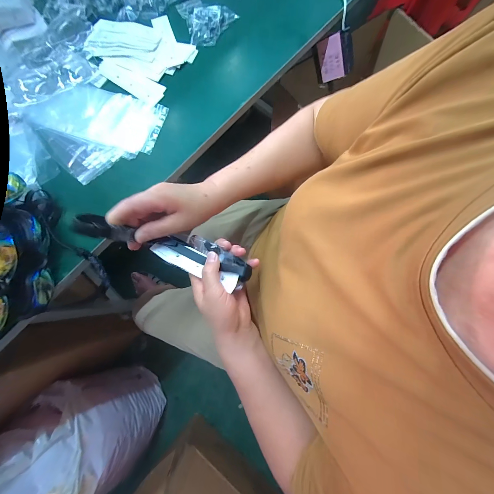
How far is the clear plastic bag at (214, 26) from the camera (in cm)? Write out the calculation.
Edges: (187, 18), (238, 18)
Real span ≈ 9.8 cm
Span in pixels = 238 - 187 = 51 px
Focal length ≈ 230 px
Depth = focal length · real span / span in pixels = 230 · 9.8 / 51 = 44.2 cm
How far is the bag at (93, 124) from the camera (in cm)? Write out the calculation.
Edges: (25, 109), (153, 145)
Real span ≈ 23.8 cm
Span in pixels = √((153 - 25)² + (145 - 109)²) = 133 px
Depth = focal length · real span / span in pixels = 230 · 23.8 / 133 = 41.2 cm
